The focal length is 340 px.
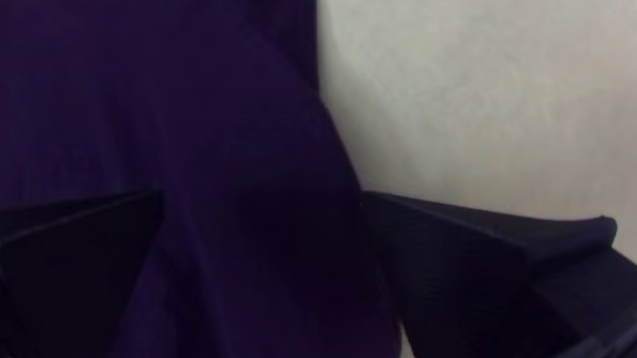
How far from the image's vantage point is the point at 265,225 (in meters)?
0.145

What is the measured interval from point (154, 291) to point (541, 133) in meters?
0.210

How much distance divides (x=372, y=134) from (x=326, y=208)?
1.59 inches

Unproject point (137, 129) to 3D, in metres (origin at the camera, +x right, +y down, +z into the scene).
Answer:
(-0.088, -0.022, 0.148)

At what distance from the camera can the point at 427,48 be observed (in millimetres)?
149

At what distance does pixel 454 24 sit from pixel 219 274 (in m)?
0.163

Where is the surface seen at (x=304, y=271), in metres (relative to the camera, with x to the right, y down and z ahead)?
(-0.005, 0.041, 0.147)

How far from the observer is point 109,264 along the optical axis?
0.234 ft

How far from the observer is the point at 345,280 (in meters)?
0.147

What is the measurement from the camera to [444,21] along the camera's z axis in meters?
0.146

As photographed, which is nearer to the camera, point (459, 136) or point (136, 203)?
point (136, 203)

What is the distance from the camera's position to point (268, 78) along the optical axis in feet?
0.463

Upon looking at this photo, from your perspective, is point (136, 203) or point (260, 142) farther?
point (260, 142)

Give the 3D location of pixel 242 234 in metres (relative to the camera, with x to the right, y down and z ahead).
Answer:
(-0.032, 0.025, 0.145)

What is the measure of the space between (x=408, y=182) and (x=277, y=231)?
0.207 ft

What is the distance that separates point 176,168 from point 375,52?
0.108 m

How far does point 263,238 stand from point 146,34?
116 mm

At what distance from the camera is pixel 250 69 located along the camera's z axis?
0.141m

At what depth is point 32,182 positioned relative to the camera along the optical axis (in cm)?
16.7

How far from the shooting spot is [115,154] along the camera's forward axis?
150mm
